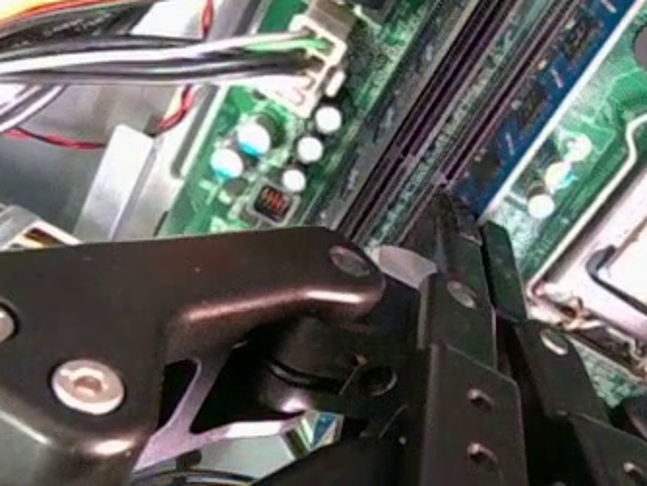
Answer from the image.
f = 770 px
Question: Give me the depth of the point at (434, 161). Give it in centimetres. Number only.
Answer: 18.9

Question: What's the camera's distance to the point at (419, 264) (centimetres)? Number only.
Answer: 14.7

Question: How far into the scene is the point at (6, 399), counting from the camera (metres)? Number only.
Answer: 0.071

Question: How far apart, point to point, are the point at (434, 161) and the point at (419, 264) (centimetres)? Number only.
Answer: 5.0

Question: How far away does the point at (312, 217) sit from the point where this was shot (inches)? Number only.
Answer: 7.6

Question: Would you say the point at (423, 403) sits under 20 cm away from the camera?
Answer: Yes.

